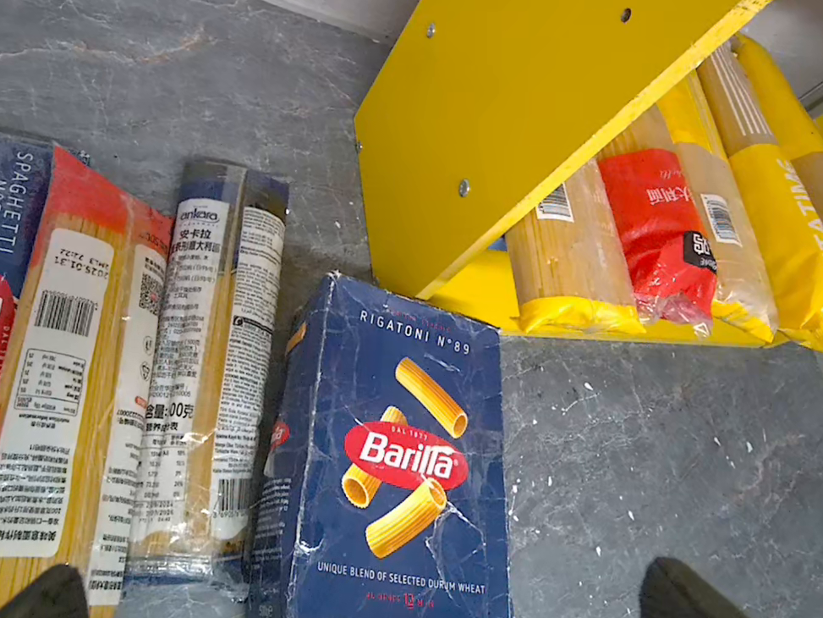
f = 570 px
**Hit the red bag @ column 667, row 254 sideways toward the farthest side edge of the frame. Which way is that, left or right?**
left

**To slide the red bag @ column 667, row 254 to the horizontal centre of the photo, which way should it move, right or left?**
left

